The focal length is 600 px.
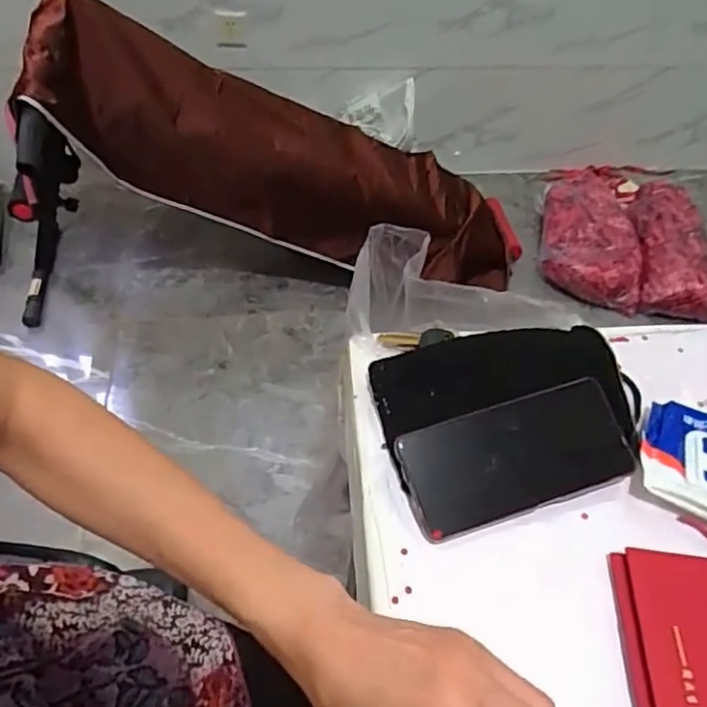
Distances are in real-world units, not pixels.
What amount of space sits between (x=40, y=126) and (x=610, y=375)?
1.354m

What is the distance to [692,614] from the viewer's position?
39.3cm

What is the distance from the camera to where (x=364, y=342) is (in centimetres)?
53.0

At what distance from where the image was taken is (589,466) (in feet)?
1.444

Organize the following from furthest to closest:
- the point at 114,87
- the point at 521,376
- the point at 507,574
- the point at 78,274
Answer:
1. the point at 78,274
2. the point at 114,87
3. the point at 521,376
4. the point at 507,574

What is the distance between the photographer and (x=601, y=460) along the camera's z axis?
1.448 ft

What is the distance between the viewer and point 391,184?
1.457m

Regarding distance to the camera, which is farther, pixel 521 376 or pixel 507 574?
pixel 521 376

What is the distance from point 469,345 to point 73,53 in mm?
1204

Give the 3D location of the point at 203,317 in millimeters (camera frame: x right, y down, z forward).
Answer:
(-409, -99, 1625)

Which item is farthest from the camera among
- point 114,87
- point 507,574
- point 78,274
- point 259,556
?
point 78,274

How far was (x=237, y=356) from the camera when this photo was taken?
1.596 m

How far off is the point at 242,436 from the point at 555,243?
1.031m

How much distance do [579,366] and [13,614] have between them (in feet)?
1.499

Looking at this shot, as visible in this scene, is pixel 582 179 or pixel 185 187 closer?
pixel 185 187

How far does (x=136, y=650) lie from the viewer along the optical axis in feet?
1.468

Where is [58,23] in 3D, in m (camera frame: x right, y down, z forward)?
(-0.614, -0.687, 1.211)

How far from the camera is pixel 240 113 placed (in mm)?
1320

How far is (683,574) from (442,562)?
0.515 feet

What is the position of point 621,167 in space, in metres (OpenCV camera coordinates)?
(0.892, -0.621, 2.005)

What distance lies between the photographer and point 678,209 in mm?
1691

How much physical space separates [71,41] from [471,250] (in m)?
1.122

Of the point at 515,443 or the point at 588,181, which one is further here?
the point at 588,181
